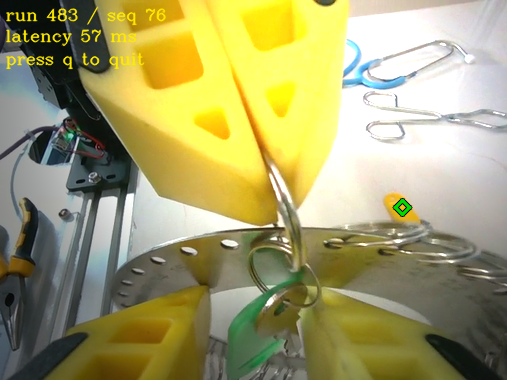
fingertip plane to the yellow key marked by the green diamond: 8.0 in
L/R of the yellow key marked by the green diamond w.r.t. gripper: right
